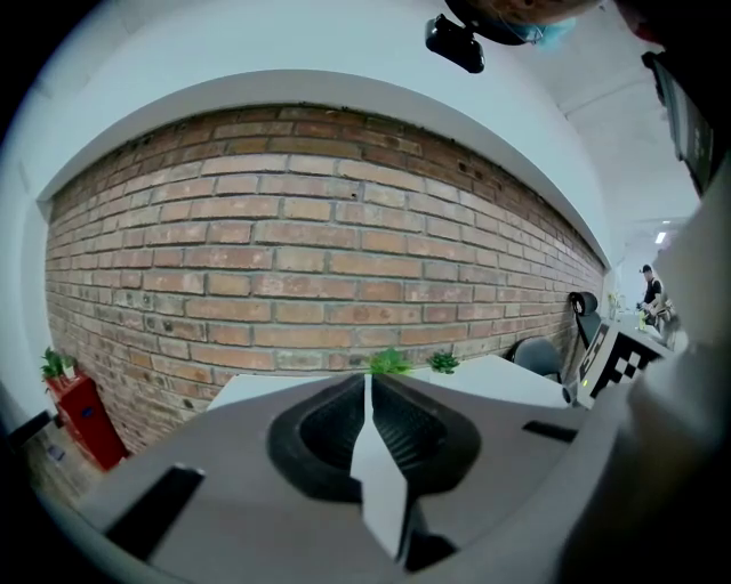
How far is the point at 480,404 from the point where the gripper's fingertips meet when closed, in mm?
65

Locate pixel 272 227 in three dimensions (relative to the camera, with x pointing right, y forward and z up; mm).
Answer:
(-204, 334, 139)

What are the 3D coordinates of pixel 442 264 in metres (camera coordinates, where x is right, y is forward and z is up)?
(0.203, 0.436, 0.073)

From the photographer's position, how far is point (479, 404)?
0.199 feet

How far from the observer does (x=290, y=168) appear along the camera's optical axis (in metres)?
0.330

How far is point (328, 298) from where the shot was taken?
14.75 inches

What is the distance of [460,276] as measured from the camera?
17.87 inches

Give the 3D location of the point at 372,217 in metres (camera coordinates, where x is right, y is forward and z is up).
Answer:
(0.015, 0.384, 0.174)

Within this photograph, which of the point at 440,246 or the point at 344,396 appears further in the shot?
the point at 440,246

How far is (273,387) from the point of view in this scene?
313 millimetres

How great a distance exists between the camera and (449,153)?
0.418 metres

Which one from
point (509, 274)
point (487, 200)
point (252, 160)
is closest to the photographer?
point (252, 160)

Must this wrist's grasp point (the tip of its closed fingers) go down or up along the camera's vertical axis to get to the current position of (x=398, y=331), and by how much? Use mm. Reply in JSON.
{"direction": "down", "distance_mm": 47}

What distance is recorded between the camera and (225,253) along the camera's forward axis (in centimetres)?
31.4

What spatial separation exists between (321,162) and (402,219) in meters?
0.240

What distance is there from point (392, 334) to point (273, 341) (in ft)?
0.919

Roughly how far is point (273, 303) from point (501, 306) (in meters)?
0.693

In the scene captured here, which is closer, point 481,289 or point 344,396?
point 344,396

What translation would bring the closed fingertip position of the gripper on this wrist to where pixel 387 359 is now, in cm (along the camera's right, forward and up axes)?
(3.4, 21.4, -8.2)

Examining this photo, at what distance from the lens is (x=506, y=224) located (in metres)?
0.494

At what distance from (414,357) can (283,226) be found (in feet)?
1.487

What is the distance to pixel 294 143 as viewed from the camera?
32.3 centimetres

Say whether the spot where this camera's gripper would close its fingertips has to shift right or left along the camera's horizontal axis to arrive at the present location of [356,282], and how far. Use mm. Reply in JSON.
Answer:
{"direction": "left", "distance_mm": 30}

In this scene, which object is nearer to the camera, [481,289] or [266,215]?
[266,215]

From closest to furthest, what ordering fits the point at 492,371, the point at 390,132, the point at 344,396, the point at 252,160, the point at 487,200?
the point at 344,396 → the point at 252,160 → the point at 390,132 → the point at 492,371 → the point at 487,200

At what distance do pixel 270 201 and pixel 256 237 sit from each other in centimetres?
8.7

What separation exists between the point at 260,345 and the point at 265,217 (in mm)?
286
